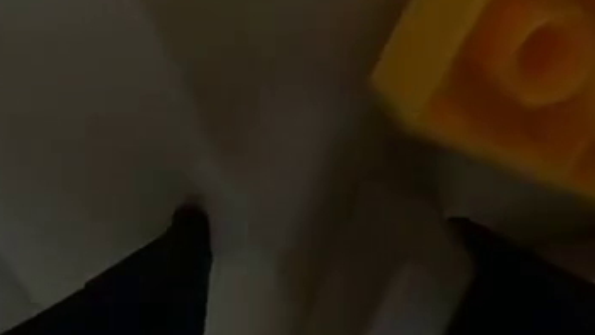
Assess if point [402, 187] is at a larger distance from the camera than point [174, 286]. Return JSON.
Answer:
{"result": true}
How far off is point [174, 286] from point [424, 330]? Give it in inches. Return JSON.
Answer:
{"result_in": 1.8}
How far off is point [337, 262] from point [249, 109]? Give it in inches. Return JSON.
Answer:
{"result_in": 1.4}
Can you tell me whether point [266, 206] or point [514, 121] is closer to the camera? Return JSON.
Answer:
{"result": "point [514, 121]"}
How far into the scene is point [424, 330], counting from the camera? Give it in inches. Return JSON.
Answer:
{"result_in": 3.9}
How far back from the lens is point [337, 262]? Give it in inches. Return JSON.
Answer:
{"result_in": 4.3}
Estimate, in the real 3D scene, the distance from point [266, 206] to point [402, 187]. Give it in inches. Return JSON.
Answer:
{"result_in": 1.0}
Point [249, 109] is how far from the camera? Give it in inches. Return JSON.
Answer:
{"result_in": 3.6}
